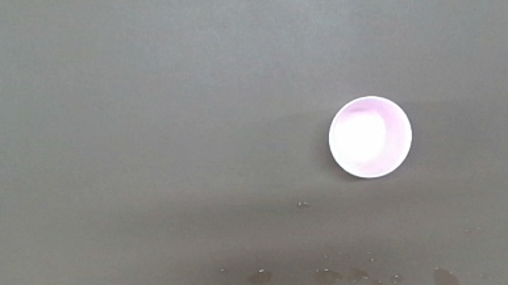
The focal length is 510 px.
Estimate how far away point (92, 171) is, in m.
0.56
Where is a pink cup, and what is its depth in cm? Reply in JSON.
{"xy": [369, 130], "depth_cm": 54.8}
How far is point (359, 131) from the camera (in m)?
0.55
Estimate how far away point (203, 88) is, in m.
0.55
